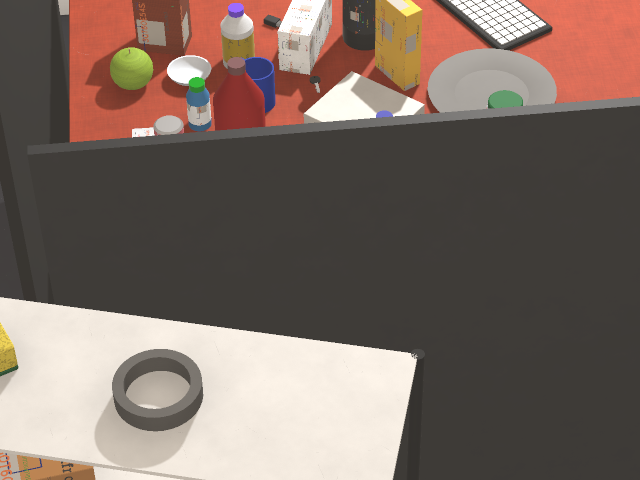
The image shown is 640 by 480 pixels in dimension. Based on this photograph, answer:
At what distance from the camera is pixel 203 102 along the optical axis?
10.302 feet

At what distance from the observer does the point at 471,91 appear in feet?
10.665

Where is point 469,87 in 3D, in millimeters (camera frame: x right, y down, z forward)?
(288, -294, 3259)

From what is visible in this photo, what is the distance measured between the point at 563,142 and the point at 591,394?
0.623m

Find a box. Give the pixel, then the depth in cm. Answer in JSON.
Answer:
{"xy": [398, 41], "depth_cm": 319.6}

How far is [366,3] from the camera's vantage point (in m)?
3.269

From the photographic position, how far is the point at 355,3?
10.743ft

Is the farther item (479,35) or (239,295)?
(479,35)

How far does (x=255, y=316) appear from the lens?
2.791 m

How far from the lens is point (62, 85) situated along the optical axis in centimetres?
370.2

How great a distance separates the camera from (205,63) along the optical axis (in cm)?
329.9

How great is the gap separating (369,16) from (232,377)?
1.487 metres

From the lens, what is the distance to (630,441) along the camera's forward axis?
3139mm

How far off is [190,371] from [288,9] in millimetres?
1499

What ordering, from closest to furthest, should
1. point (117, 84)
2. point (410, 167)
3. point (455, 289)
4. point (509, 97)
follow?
1. point (410, 167)
2. point (455, 289)
3. point (509, 97)
4. point (117, 84)

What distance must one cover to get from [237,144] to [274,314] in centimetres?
38.2

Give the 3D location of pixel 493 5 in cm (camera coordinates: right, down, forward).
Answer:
(35.1, -47.4, 342.0)

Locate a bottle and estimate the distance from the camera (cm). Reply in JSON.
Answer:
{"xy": [198, 105], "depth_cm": 314.1}

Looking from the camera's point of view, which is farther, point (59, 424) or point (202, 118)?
point (202, 118)
